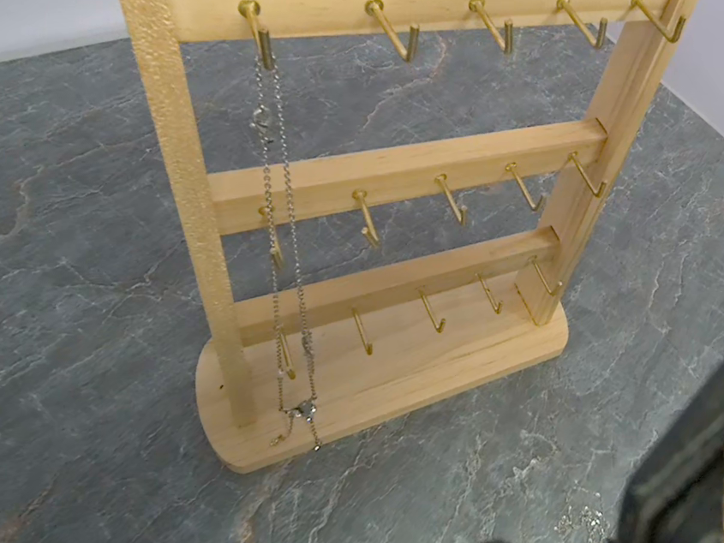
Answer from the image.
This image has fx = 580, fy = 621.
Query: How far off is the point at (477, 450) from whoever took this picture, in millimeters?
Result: 391
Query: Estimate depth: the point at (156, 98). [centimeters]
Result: 21.5
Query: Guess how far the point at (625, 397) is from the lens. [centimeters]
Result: 40.9
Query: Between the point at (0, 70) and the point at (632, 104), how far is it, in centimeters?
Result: 52.2
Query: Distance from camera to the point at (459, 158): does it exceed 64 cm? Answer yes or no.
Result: no
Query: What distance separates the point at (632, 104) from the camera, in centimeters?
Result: 27.9
